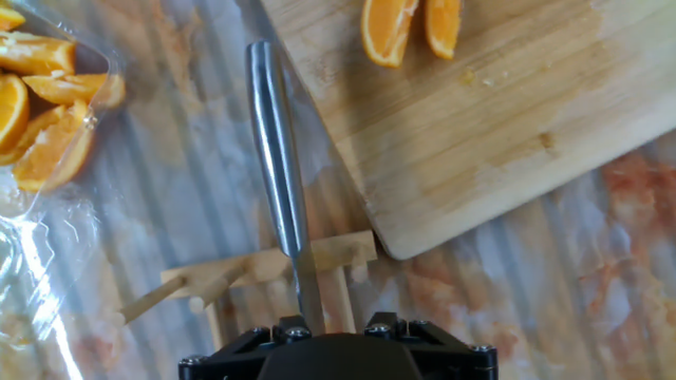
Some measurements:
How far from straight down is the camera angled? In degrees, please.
3
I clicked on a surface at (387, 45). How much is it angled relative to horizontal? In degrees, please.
38
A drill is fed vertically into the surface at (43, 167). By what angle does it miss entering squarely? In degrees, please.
5
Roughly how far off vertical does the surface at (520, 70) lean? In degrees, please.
89
